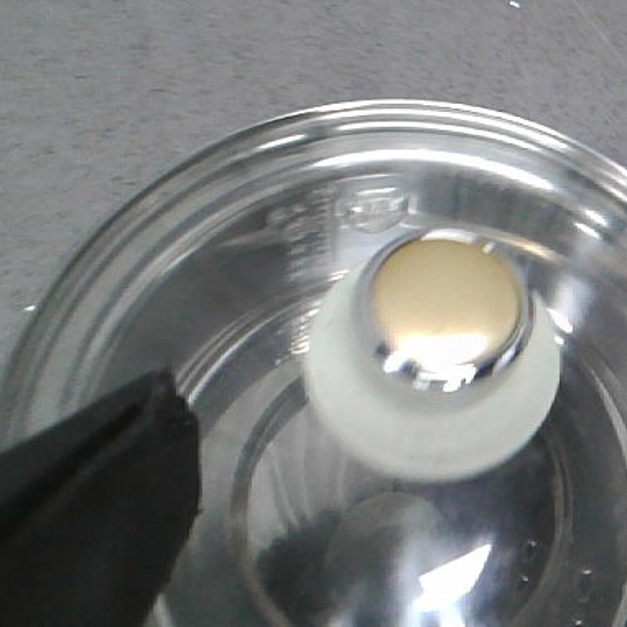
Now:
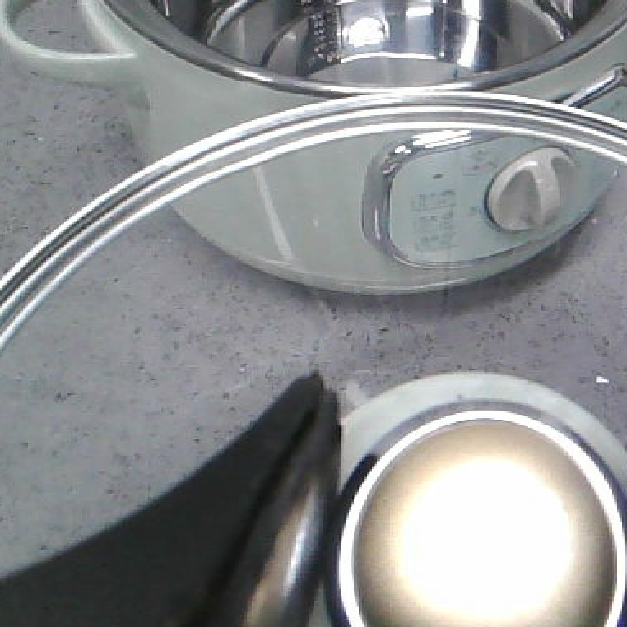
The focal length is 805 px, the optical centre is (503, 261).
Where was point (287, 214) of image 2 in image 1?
out of view
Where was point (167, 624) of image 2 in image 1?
on the gripper
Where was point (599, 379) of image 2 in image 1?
out of view
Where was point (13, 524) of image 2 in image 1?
out of view
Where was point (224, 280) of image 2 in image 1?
out of view
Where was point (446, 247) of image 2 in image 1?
out of view
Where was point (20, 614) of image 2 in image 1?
on the gripper
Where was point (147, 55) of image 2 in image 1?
out of view
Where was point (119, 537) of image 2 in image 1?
on the gripper
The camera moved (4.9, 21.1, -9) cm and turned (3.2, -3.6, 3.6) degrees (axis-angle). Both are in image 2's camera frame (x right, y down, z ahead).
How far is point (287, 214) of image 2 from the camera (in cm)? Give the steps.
Same point in image 1: out of view, so can't triangulate
Estimated depth ≈ 31.9 cm
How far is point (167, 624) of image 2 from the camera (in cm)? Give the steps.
Same point in image 1: it moves with the camera, so can't triangulate
Estimated depth ≈ 6.3 cm
